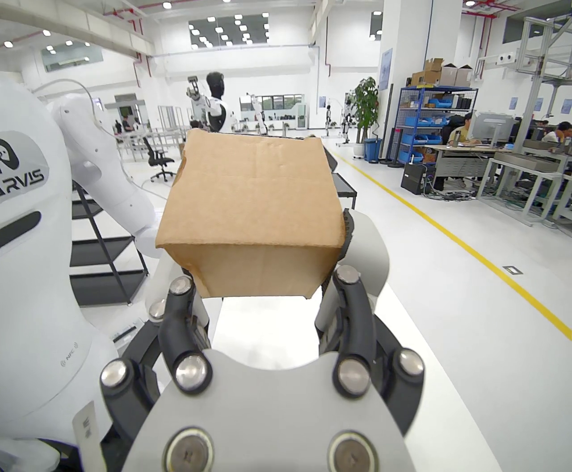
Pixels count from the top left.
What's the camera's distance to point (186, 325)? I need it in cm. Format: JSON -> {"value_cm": 7.2}
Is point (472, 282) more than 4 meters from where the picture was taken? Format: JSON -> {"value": false}
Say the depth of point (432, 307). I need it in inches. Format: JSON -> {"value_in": 57.1}
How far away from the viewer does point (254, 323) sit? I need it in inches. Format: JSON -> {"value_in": 25.6}
